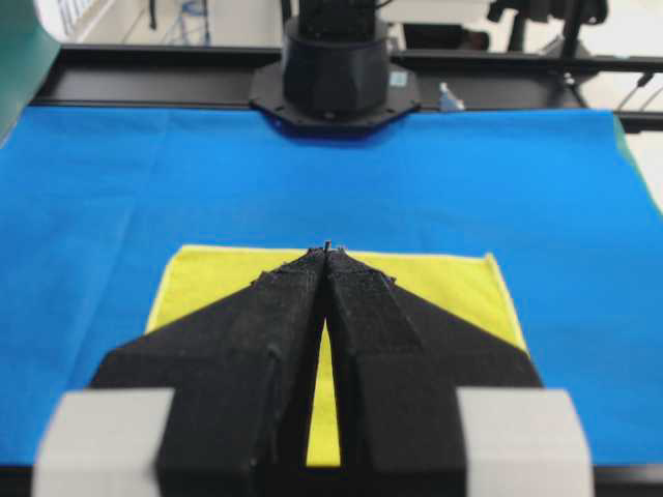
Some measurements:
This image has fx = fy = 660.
The surface at [234, 202] is how far from the camera (inches)? Just the number. Answer: 26.9
What's the length of the vector from the surface at [332, 202] to the surface at [103, 153] (inches)? Just the number. Answer: 11.6
How far is the surface at [103, 145] from where the picture was taken (inches)? Just the number. Answer: 31.3
Could you estimate how far the surface at [103, 153] is from the camera (inches)? Just the number. Answer: 30.7
Okay, the surface at [30, 391] versus the surface at [332, 202]: which one's closer to the camera? Answer: surface at [30, 391]
Which is further into the scene, the surface at [349, 214] or the surface at [73, 332]? Answer: surface at [349, 214]
The surface at [30, 391] from the surface at [234, 202], distance (inches)? Just the number. Answer: 11.3
